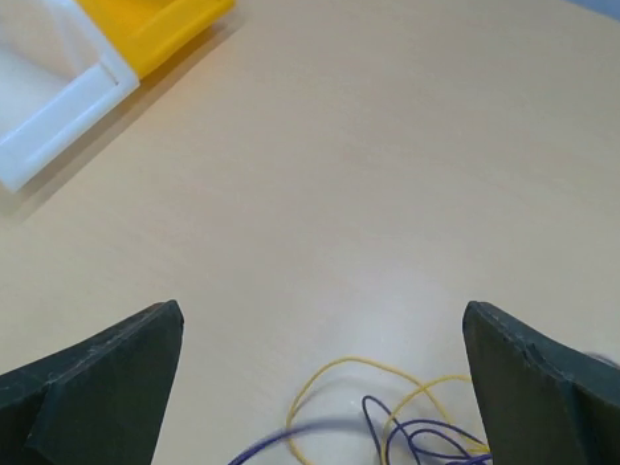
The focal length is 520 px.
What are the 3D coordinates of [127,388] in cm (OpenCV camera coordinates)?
(-4.0, 3.4, 11.5)

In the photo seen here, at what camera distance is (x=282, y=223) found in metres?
0.356

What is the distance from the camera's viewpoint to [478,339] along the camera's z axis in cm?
13.7

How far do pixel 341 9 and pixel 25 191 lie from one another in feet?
1.024

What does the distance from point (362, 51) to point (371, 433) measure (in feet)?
1.062

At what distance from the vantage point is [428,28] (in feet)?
1.568

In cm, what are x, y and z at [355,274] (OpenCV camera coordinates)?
(3.0, 2.8, 33.4)

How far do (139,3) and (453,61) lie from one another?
0.287 m

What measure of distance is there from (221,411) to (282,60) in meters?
0.295

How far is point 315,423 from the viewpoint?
0.924ft

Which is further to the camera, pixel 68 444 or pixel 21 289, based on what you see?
pixel 21 289

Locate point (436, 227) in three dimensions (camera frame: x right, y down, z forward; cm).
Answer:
(8.8, -0.4, 35.6)

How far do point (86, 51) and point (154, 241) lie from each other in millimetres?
148

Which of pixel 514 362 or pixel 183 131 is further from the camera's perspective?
pixel 183 131

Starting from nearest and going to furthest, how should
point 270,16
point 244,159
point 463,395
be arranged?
point 463,395
point 244,159
point 270,16

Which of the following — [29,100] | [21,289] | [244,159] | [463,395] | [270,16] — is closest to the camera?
[463,395]

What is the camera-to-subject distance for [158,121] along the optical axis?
0.407 meters

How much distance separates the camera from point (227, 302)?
1.059ft

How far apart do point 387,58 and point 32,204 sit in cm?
30.1

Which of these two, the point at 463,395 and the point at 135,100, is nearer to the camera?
the point at 463,395

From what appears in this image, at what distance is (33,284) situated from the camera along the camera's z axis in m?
0.329

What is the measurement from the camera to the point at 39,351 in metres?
0.305

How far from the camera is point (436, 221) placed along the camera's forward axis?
1.174 ft
